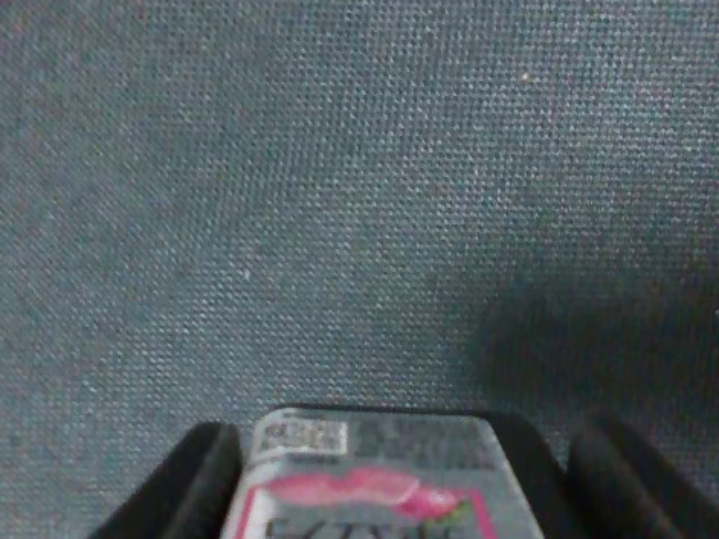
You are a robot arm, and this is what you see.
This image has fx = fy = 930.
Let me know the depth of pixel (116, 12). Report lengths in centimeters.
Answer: About 21.2 centimeters
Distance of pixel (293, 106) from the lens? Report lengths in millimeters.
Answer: About 213 millimeters
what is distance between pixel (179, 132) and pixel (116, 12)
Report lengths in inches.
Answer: About 1.2 inches
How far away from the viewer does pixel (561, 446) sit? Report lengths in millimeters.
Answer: About 219 millimeters
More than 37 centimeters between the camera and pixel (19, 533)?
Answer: No
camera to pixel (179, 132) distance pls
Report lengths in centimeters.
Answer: About 21.4 centimeters
